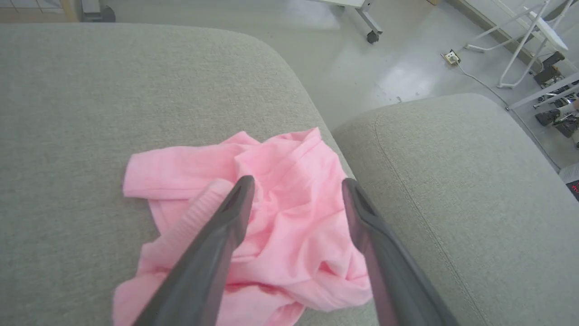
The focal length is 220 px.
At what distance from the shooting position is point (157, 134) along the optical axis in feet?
0.610

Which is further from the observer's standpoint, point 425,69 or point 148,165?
point 425,69

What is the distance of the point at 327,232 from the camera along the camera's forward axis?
137 millimetres

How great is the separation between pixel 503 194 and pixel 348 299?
0.333m

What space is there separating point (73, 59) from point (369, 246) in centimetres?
28.4

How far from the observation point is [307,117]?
0.272 metres

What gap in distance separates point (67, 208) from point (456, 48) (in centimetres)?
223.2

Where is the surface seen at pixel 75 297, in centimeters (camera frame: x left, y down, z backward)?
(12.1, 7.6, -11.9)

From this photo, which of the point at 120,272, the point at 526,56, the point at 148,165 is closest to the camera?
the point at 120,272

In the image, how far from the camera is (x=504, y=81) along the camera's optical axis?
5.675 feet

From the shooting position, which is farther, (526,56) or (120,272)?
(526,56)

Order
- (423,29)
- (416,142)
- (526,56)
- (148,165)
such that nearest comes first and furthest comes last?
(148,165), (416,142), (423,29), (526,56)

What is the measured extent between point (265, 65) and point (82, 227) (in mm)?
254

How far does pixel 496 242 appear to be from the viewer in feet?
0.874

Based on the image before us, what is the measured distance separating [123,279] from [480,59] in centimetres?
247.6

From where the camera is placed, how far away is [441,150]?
325 mm

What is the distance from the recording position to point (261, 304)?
11.8 centimetres

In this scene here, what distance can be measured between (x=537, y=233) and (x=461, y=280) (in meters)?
0.180

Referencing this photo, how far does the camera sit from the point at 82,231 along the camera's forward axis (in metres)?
0.136

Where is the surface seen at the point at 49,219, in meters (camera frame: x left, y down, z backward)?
(0.149, 0.036, -0.132)

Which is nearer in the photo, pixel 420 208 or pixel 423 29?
pixel 420 208

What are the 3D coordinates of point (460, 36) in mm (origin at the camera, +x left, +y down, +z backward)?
(-1419, -1051, -1811)

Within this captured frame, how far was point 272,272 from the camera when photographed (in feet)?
0.398
